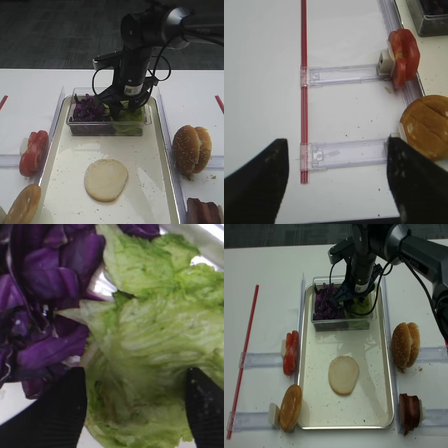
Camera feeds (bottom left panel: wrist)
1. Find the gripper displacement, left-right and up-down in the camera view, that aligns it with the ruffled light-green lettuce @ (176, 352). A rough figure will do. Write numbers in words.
right eighteen millimetres; up eighteen millimetres
